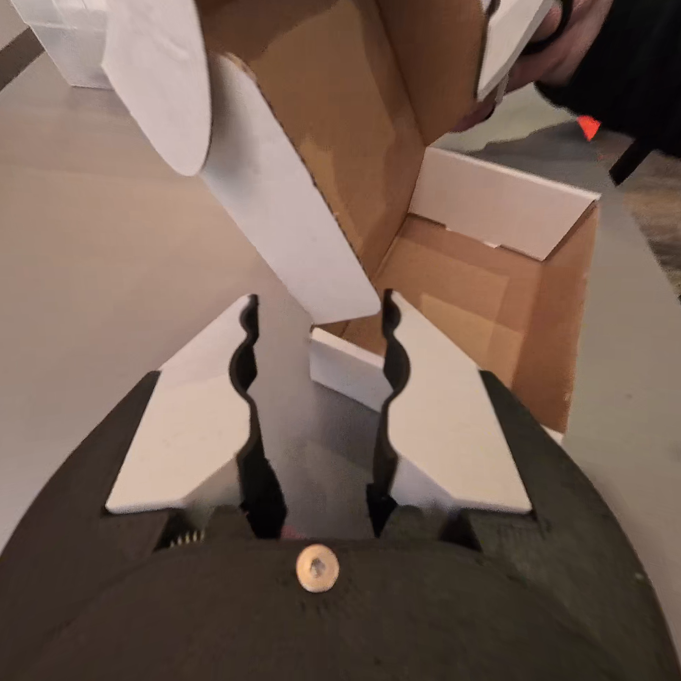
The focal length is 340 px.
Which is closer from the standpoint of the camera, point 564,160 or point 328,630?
point 328,630

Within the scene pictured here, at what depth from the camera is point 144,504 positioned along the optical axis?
0.060 metres

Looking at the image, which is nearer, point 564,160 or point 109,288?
point 109,288

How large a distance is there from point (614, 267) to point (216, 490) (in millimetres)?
293

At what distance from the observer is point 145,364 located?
189 millimetres

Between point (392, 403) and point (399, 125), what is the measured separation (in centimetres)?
17.2

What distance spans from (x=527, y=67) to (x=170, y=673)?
34.5cm

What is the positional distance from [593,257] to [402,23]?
19.8cm

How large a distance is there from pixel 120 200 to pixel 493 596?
31.1cm

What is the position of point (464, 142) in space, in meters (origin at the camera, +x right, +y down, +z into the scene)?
(0.110, -0.179, 0.310)

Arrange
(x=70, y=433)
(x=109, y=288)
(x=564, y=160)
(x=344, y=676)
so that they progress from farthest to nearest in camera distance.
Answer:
(x=564, y=160) → (x=109, y=288) → (x=70, y=433) → (x=344, y=676)

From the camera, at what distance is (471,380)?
91 mm

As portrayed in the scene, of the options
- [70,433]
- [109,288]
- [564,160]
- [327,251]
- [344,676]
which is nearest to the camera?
[344,676]

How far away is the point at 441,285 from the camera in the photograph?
0.225m

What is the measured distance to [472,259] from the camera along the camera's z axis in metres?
0.237

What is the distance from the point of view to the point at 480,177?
0.212 m

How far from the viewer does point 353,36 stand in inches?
6.03

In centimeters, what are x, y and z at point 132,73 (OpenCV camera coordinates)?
(-4.5, -5.8, 6.9)

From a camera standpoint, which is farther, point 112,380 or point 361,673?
point 112,380

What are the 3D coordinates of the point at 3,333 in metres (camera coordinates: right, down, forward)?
(-0.202, -0.005, 0.191)

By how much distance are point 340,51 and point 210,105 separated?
0.118 metres

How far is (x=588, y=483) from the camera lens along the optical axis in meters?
0.068

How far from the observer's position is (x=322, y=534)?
0.518ft
